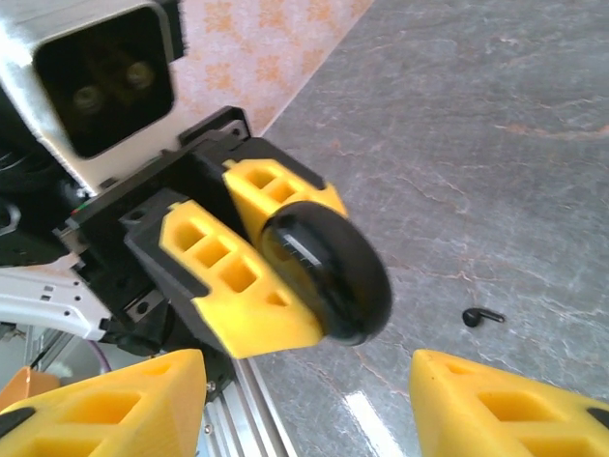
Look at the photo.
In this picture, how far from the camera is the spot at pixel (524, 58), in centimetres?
41.2

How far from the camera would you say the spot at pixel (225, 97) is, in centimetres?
69.7

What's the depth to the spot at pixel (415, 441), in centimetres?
32.4

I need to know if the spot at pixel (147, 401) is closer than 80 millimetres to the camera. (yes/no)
Yes.

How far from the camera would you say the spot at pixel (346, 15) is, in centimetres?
71.1

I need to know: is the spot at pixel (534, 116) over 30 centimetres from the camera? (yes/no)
Yes.

